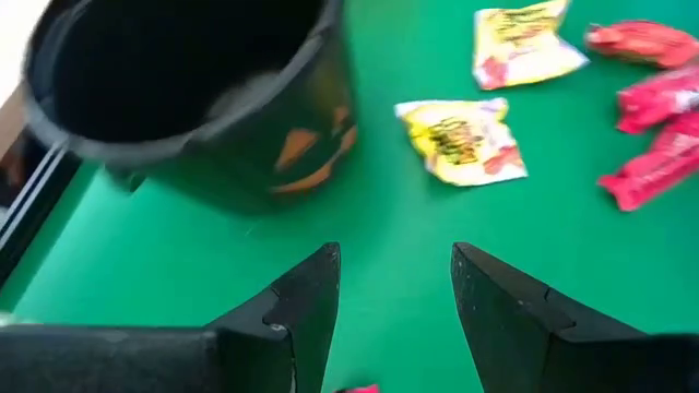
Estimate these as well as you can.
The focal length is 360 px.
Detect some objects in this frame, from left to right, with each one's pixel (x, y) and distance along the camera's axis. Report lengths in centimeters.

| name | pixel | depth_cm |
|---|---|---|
| black bucket | [258, 91] | 30.5 |
| yellow candy packet | [461, 143] | 24.9 |
| yellow candy packet | [516, 46] | 27.1 |
| red wrapped candy | [646, 104] | 23.6 |
| red wrapped candy | [663, 46] | 24.6 |
| red wrapped candy | [674, 155] | 21.8 |

